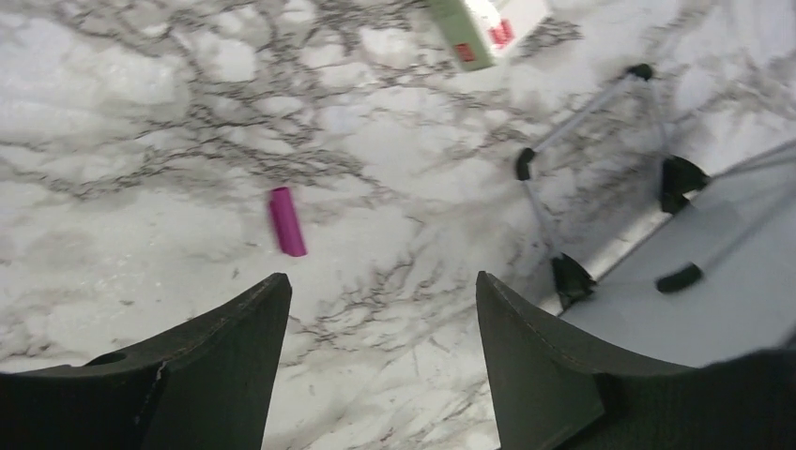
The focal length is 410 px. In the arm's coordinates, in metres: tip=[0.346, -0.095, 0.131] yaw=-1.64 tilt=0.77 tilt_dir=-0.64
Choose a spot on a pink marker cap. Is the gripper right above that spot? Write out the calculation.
Pink marker cap: pixel (280, 205)
Going straight down, the gripper lands at: (300, 220)
Gap right in the image ≈ -0.012 m
Gap up in the image ≈ 0.011 m
Image right, in the arm's axes = (cos(yaw), sin(yaw)) = (cos(-1.64), sin(-1.64)) = (-0.069, -0.998)
Image up, in the arm's axes = (-sin(yaw), cos(yaw)) = (0.998, -0.069)
Move = gap right · image right + gap up · image up = -0.012 · (-0.069, -0.998) + 0.011 · (0.998, -0.069) = (0.012, 0.011) m
Goal = tip + move = (0.346, -0.095) + (0.012, 0.011) = (0.358, -0.084) m
Length of the move = √(0.012² + 0.011²) = 0.016 m
Lined up (within 0.02 m)? 0.016 < 0.02, so yes
